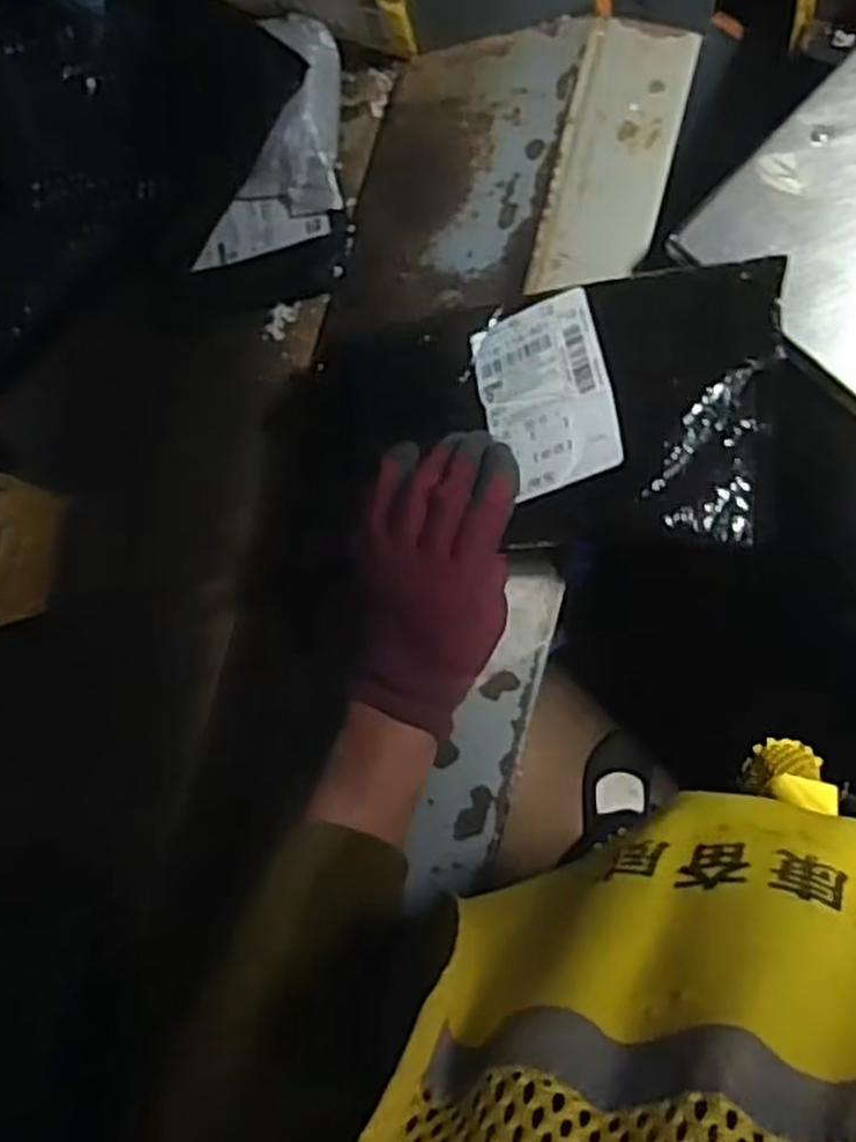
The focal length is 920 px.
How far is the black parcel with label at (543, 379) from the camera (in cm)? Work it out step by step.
Opposite edges: (319, 406), (771, 397)
Physical size ≈ 25.2 cm
Apparent size = √((771 − 319)² + (406 − 397)²) = 452 px
Distance = focal length × physical size / apparent size = 920 × 25.2 / 452 = 51.3 cm
